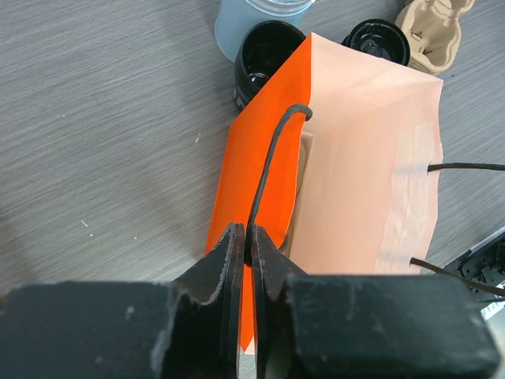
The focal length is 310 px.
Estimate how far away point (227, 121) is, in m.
0.459
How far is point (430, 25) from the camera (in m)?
0.500
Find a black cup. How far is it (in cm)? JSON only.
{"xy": [271, 43], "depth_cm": 37.4}
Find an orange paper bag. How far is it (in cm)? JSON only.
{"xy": [381, 179], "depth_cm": 27.7}
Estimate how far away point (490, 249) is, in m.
0.555
